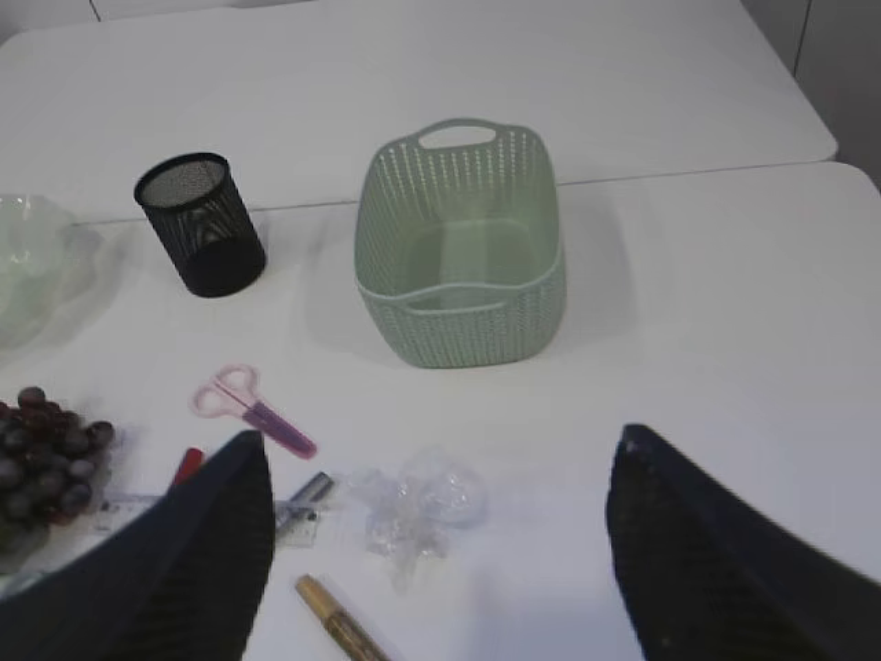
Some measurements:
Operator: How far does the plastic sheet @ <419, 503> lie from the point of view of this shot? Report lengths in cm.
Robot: 45.0 centimeters
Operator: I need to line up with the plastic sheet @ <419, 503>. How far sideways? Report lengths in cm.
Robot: 0.8 centimeters to the left
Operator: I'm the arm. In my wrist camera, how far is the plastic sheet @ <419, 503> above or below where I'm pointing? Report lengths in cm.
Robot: 23.3 centimeters down
